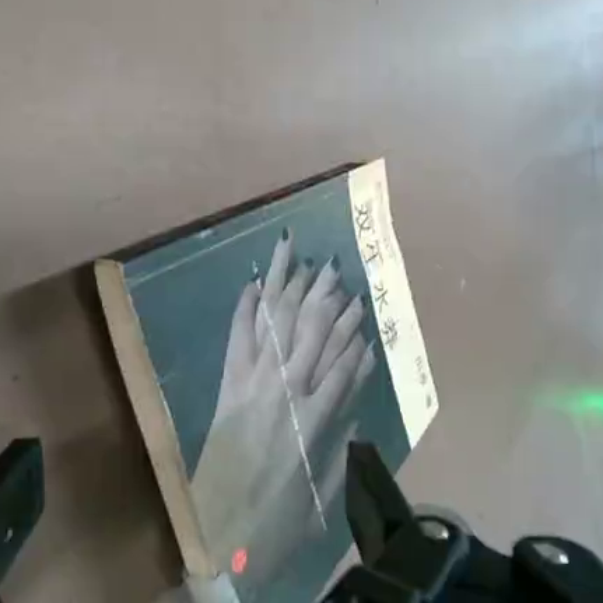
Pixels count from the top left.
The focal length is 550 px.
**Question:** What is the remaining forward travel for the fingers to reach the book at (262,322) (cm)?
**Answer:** 6.3 cm

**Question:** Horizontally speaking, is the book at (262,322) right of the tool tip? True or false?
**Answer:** true

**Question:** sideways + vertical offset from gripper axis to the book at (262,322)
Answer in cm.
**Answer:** right 2.1 cm; up 2.4 cm

